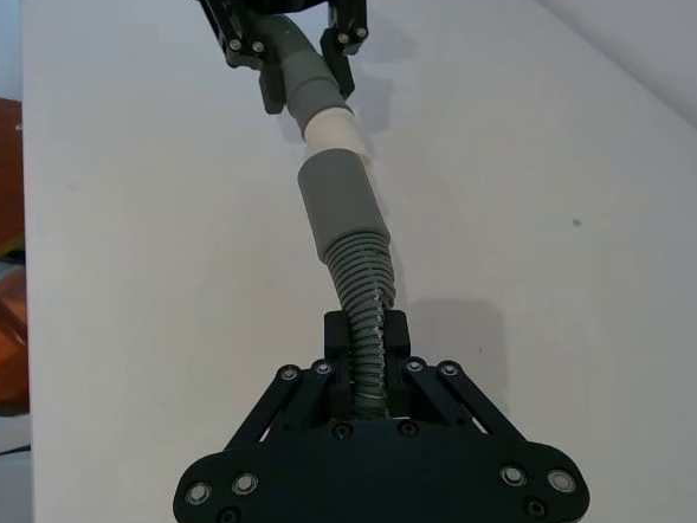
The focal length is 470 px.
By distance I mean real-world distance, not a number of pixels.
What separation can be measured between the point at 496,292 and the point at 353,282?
93 mm

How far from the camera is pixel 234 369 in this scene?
20.0 centimetres

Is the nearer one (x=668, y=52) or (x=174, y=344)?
(x=174, y=344)

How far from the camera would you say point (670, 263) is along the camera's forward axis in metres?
0.241

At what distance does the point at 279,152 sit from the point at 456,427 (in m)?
0.221

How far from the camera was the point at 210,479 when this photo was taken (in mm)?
103

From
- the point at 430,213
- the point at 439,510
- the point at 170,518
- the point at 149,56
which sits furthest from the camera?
the point at 149,56

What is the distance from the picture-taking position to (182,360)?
8.00 inches

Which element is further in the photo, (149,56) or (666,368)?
(149,56)

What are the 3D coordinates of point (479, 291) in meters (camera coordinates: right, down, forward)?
(0.064, 0.015, 0.228)

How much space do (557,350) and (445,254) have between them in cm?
7.1

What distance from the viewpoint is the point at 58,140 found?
0.979ft

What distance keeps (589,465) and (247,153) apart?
24.3cm

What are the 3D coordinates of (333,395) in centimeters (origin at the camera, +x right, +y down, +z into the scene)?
(-0.5, 4.2, 14.4)

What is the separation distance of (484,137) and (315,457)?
255 mm

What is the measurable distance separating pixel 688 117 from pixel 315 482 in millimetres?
390

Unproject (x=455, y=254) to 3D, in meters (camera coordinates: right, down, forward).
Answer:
(0.056, -0.003, 0.243)

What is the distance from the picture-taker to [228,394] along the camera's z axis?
19.3 centimetres

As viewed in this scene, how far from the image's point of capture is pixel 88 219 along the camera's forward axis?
0.847 ft

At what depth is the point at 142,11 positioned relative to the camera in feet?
1.280

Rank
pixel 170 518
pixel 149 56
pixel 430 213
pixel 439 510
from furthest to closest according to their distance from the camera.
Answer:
pixel 149 56 → pixel 430 213 → pixel 170 518 → pixel 439 510

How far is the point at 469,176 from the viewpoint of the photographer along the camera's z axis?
0.928ft

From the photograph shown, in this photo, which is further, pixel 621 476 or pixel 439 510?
pixel 621 476
